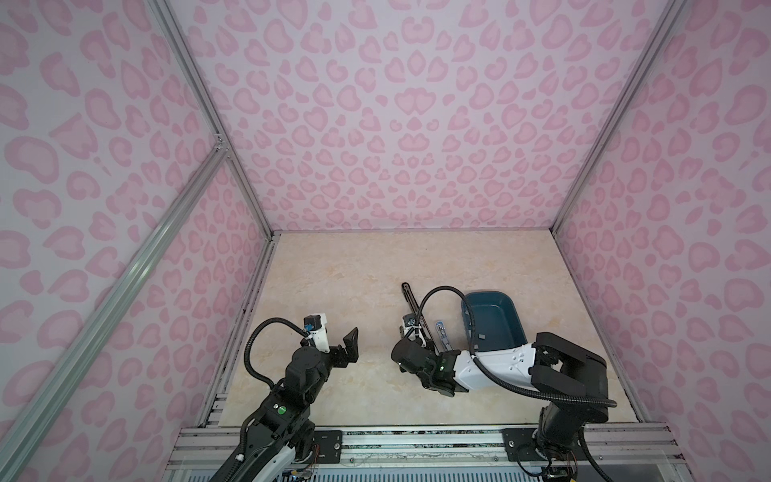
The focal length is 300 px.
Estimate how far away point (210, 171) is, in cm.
85.1
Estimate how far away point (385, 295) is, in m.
1.051
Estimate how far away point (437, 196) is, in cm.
114.8
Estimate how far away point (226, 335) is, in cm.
98.9
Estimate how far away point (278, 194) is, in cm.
113.1
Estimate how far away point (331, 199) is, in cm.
115.0
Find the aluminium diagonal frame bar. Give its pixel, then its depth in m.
(198, 180), 0.815 m
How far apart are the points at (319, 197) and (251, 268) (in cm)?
38.4
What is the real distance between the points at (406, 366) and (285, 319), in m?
0.280
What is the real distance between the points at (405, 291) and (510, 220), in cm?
55.8
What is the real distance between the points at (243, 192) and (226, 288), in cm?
35.0
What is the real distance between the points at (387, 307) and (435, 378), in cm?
40.8
